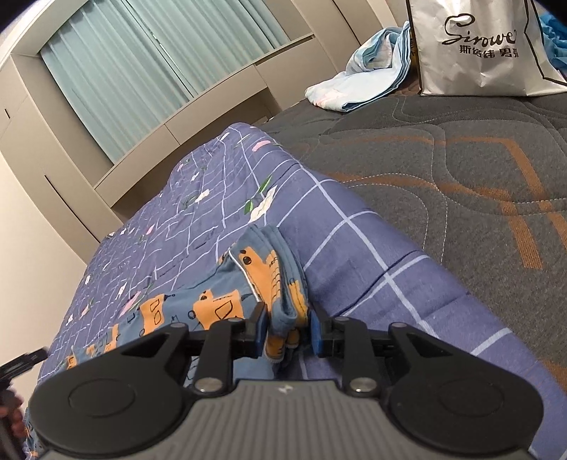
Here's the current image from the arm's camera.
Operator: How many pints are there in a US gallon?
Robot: Eight pints
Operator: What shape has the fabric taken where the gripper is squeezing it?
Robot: It is bunched into a rounded, upright fold.
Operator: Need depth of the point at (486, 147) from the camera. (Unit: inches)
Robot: 8.8 inches
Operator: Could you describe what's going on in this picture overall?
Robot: A black gripper is holding up a bunched piece of printed fabric over a bed or similar soft surface covered with quilted bedding. A white bag and a folded cloth lie further back, and beige cabinets and a pale blue-green curtain are behind them. The whole view is tilted, and part of another gripper shows at the left edge.
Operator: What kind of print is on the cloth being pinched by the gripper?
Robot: It has orange cartoon-like animal figures on a blue-grey background.
